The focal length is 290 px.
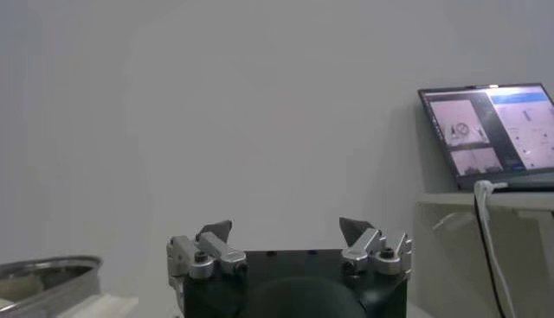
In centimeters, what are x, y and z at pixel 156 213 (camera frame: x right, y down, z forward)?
(-25.4, 10.4, 58.9)

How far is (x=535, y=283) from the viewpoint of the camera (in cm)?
50.7

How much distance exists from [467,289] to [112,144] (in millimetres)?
850

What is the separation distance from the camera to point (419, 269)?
65.1cm

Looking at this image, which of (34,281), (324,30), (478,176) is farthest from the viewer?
(324,30)

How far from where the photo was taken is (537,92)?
713 mm

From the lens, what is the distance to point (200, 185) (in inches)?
23.75

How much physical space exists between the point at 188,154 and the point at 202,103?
0.11 metres

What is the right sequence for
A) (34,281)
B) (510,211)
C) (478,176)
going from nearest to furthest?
(34,281), (510,211), (478,176)

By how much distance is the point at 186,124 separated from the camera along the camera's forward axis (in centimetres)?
60.6

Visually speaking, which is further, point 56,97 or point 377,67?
point 377,67

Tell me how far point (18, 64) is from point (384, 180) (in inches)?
31.55

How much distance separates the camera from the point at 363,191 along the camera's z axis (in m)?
0.65

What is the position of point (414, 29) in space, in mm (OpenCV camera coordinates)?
(334, -331, 696)

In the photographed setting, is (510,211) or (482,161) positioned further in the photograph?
(482,161)

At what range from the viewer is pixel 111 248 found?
572 mm

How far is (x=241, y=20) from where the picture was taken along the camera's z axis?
24.85 inches

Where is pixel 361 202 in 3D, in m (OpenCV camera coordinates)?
(0.187, 0.088, 0.646)

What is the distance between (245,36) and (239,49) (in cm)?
3.3

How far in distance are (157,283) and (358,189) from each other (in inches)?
18.67

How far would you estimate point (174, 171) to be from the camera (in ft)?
1.96

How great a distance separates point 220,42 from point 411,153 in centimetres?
50.5
